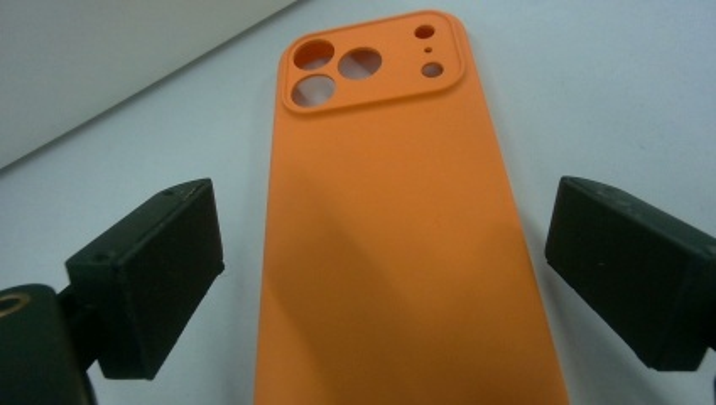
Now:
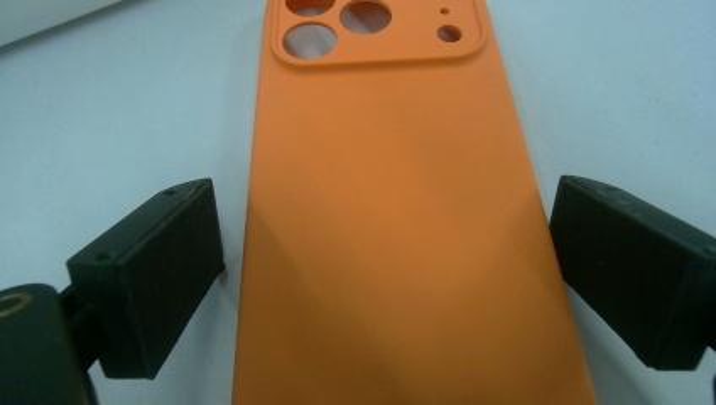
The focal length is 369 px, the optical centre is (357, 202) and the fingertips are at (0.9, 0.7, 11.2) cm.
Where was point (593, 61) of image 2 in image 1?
[577, 75]
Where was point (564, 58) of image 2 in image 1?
[549, 75]
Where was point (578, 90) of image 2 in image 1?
[562, 104]
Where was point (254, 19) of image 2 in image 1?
[269, 77]
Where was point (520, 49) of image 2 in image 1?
[506, 73]
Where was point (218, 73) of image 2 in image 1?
[243, 126]
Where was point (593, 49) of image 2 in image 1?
[577, 64]
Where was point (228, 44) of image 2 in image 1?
[251, 100]
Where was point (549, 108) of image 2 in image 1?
[535, 124]
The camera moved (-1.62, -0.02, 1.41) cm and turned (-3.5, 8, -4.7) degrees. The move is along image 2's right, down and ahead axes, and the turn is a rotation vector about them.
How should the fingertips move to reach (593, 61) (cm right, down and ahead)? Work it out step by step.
Same point in image 1: (577, 75)
Lens distortion: small
Corrected for the turn = (577, 75) rotated by (3.5, -8, 4.7) degrees = (526, 75)
Shift in x = 526 − 593 = -67 px
Pixels from centre = 526 − 357 = 169 px
Depth = (focal length × move right − pixels from centre × move ahead) ÷ shift = (369 × (-1.62) − 169 × 1.41) ÷ (-67) = (-597.78 − 238.29) ÷ (-67) = -836.07 ÷ (-67) = 12.5 cm
Right of the camera = (x − centre x) × depth ÷ focal length = (593 − 357) × 12.5 ÷ 369 = 8.0 cm
Down from the camera = (y − centre y) × depth ÷ focal length = (61 − 202) × 12.5 ÷ 369 = -4.8 cm
From the fingertips = (right, down, depth) − fingertips = (8.0, -4.8, 12.5) − (0.9, 0.7, 11.2) = (7.1, -5.5, 1.3) cm
Between the fingers? no
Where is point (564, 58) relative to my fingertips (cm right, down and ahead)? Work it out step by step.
Same point in image 1: (549, 75)
Lens distortion: small
Corrected for the turn = (549, 75) rotated by (3.5, -8, 4.7) degrees = (501, 72)
Shift in x = 501 − 564 = -63 px
Pixels from centre = 501 − 357 = 144 px
Depth = (focal length × move right − pixels from centre × move ahead) ÷ shift = (369 × (-1.62) − 144 × 1.41) ÷ (-63) = (-597.78 − 203.04) ÷ (-63) = -800.82 ÷ (-63) = 12.7 cm
Right of the camera = (x − centre x) × depth ÷ focal length = (564 − 357) × 12.7 ÷ 369 = 7.1 cm
Down from the camera = (y − centre y) × depth ÷ focal length = (58 − 202) × 12.7 ÷ 369 = -5.0 cm
From the fingertips = (right, down, depth) − fingertips = (7.1, -5.0, 12.7) − (0.9, 0.7, 11.2) = (6.2, -5.7, 1.5) cm
Between the fingers? no
